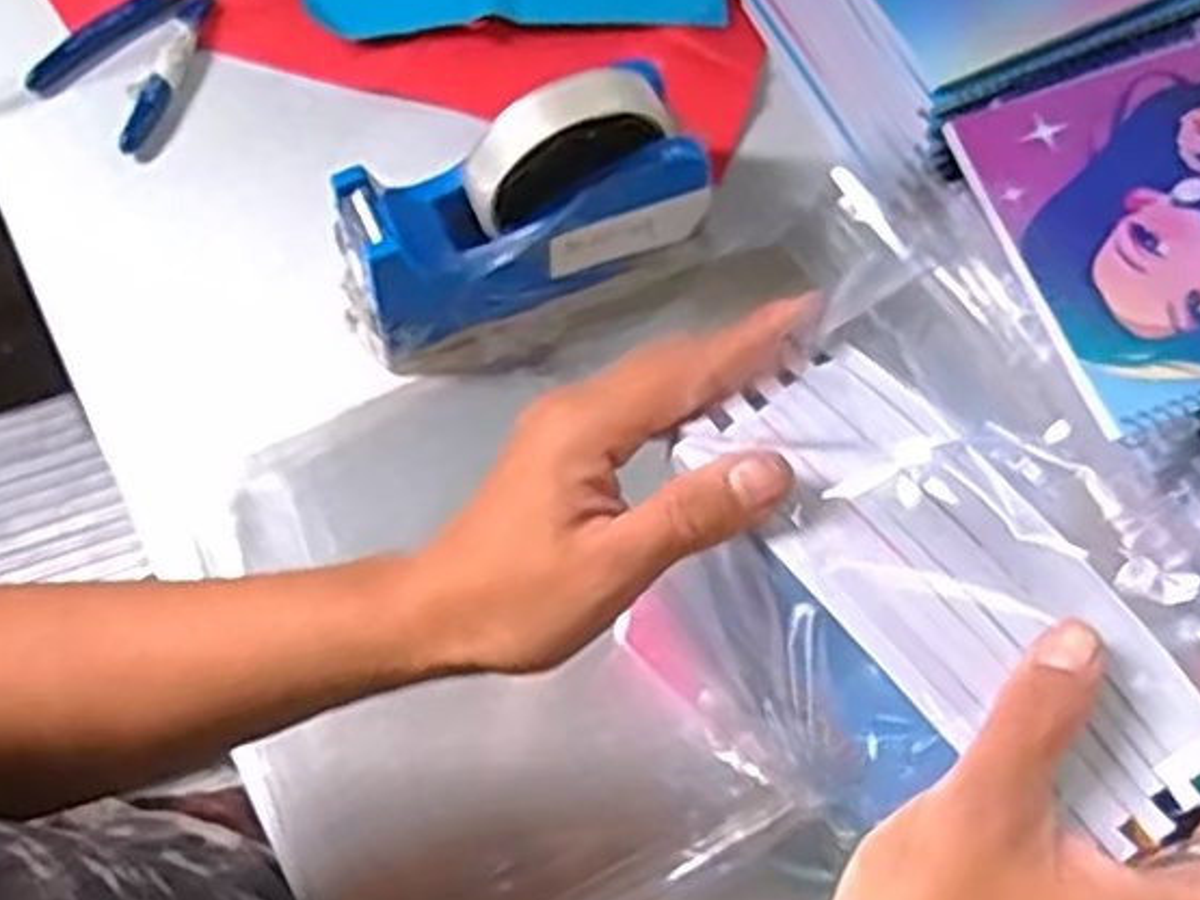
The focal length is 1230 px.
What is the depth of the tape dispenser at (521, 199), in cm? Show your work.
Endpoints: (346, 307), (707, 153)
Physical size ≈ 16.7 cm
Size in pixels = sqrt((707 - 346)^2 + (307 - 153)^2) = 392 px
Distance = focal length * physical size / size in pixels = 1230 * 16.7 / 392 = 52.4 cm
